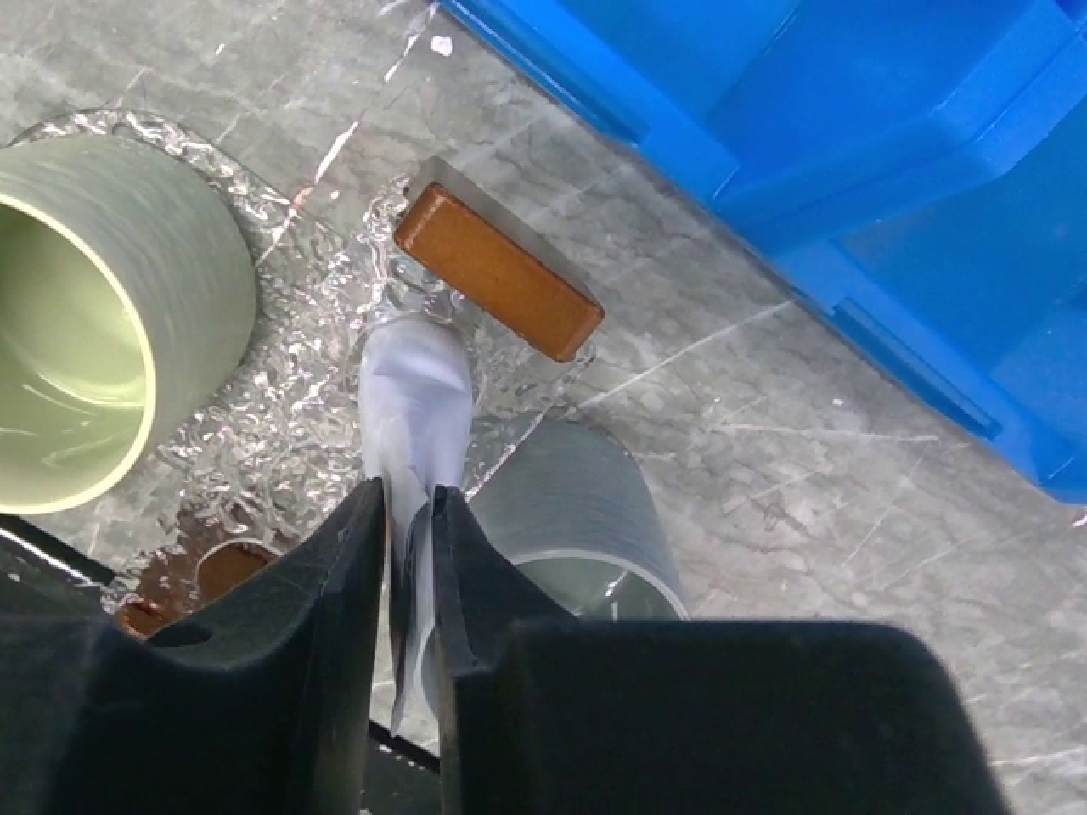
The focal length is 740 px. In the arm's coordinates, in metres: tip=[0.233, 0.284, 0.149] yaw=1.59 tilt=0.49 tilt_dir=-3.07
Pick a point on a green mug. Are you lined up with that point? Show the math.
Green mug: pixel (33, 281)
Where the gripper would land: (432, 315)
Offset right in the image ≈ -0.143 m
Offset up in the image ≈ 0.017 m
Image right, in the arm's axes = (cos(yaw), sin(yaw)) = (cos(1.59), sin(1.59)) = (-0.019, 1.000)
Image up, in the arm's axes = (-sin(yaw), cos(yaw)) = (-1.000, -0.019)
Move = offset right × image right + offset up × image up = -0.143 × (-0.019, 1.000) + 0.017 × (-1.000, -0.019) = (-0.014, -0.143) m
New position = tip + move = (0.233, 0.284) + (-0.014, -0.143) = (0.219, 0.141) m
Length of the move = √((-0.014)² + (-0.143)²) = 0.144 m
Lined up (within 0.02 m)? 0.144 ≥ 0.02, so no
